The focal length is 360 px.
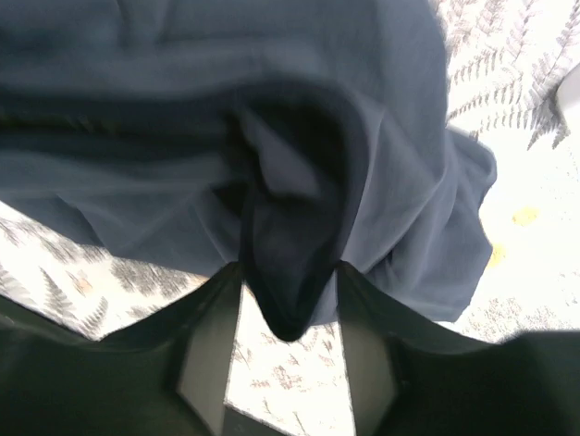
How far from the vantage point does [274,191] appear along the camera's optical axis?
0.455 ft

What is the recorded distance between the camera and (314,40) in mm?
122

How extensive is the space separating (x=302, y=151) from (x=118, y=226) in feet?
0.344

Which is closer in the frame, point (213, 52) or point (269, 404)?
point (213, 52)

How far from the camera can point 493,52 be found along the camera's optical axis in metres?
0.213

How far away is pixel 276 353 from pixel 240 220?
153 millimetres

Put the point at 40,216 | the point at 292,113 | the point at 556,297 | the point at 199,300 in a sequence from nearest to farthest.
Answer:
the point at 199,300
the point at 292,113
the point at 40,216
the point at 556,297

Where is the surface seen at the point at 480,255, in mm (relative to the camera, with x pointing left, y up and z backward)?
(-101, -20, -191)

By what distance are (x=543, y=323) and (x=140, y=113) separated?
364 millimetres

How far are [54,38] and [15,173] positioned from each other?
0.059m

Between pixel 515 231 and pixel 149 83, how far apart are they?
27.0 cm

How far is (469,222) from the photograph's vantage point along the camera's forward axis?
0.615 ft

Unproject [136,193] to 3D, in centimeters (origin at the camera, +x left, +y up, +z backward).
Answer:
(6.9, 1.1, -16.2)

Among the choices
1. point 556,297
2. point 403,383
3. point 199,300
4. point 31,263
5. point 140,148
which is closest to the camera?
point 403,383

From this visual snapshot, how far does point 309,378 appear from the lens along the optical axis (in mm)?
310

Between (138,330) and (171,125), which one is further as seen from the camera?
(171,125)

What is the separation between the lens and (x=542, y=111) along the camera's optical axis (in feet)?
0.763

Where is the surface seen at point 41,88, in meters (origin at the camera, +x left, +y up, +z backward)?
(0.083, 0.043, -0.121)

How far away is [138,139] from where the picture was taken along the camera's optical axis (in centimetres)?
14.5

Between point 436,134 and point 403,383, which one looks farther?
point 436,134

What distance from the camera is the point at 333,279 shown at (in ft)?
0.484

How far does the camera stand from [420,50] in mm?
119
